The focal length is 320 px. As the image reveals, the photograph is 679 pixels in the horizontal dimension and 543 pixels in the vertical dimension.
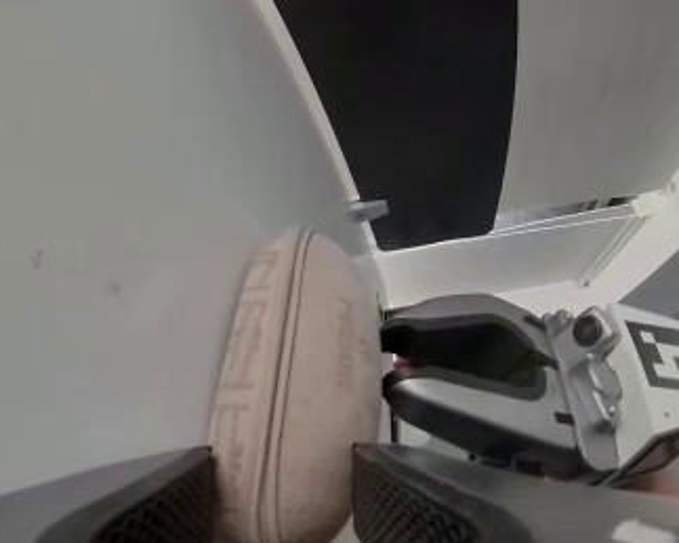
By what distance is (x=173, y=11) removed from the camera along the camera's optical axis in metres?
0.132

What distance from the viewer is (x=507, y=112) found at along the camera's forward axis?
14.89 inches

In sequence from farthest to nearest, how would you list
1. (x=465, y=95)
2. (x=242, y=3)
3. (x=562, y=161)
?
(x=562, y=161)
(x=465, y=95)
(x=242, y=3)

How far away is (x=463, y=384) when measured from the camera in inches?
5.64

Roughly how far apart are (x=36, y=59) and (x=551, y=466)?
26.9cm

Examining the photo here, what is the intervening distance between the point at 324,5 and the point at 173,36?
200 millimetres

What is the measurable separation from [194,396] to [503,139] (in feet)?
1.585

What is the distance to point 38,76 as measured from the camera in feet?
0.208

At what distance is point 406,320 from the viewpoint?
17.3cm

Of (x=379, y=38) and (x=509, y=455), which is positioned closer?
(x=509, y=455)

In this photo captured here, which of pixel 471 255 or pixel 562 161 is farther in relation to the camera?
pixel 471 255

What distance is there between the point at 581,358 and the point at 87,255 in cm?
23.7

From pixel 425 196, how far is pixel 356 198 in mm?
117

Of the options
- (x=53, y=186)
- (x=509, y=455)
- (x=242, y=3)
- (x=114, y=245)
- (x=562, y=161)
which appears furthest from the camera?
(x=562, y=161)

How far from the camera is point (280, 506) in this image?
103 mm

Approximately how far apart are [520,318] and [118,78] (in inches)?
9.61

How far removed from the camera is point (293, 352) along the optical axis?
110mm

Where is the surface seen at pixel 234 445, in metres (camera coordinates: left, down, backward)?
(0.039, 0.067, -0.106)

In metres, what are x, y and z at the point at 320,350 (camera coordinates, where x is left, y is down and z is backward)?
(0.007, 0.029, -0.115)

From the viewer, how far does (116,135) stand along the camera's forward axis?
94 millimetres

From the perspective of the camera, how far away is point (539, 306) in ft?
5.610

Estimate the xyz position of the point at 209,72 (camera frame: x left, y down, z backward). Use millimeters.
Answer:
(73, -119, -162)

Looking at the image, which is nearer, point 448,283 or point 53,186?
point 53,186
